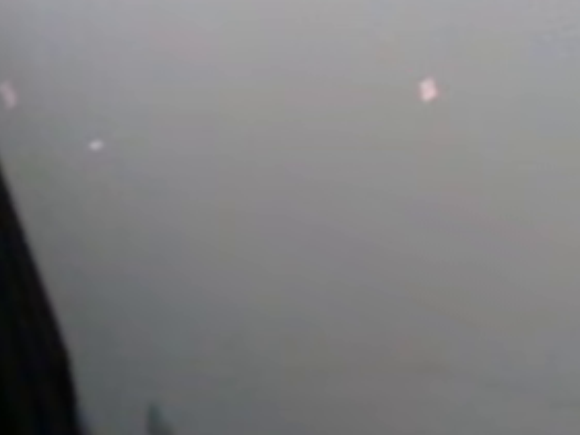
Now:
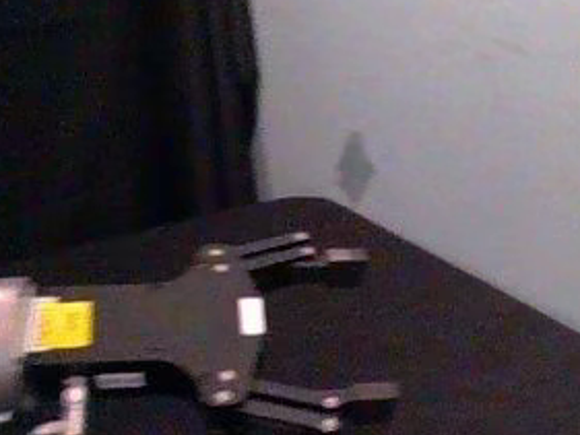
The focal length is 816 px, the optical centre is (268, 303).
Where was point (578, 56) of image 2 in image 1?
[283, 339]
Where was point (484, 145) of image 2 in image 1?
[243, 406]
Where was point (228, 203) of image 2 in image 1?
out of view
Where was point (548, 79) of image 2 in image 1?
[269, 355]
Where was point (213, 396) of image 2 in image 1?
out of view
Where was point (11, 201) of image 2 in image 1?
out of view
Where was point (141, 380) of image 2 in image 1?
out of view
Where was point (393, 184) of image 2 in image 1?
out of view
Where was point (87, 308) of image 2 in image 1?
out of view
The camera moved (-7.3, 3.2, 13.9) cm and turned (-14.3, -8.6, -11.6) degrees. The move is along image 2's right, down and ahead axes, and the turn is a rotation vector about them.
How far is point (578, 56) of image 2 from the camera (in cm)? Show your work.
Match in image 1: (283, 339)
Lens distortion: small
Corrected for the turn = (283, 339) rotated by (14.3, 8.6, 11.6) degrees = (421, 148)
Disparity in x = 421 - 578 = -157 px
Pixels from centre = 421 - 268 = 153 px
Depth = (focal length · move right - pixels from centre · move ahead) / disparity = (816 · (-7.3) - 153 · 13.9) / (-157) = (-5956.8 - 2126.7) / (-157) = -8083.5 / (-157) = 51.5 cm
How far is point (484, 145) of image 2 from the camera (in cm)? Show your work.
Match in image 1: (243, 406)
Lens distortion: small
Corrected for the turn = (243, 406) rotated by (14.3, 8.6, 11.6) degrees = (366, 208)
Disparity in x = 366 - 484 = -118 px
Pixels from centre = 366 - 268 = 98 px
Depth = (focal length · move right - pixels from centre · move ahead) / disparity = (816 · (-7.3) - 98 · 13.9) / (-118) = (-5956.8 - 1362.2) / (-118) = -7319 / (-118) = 62.0 cm
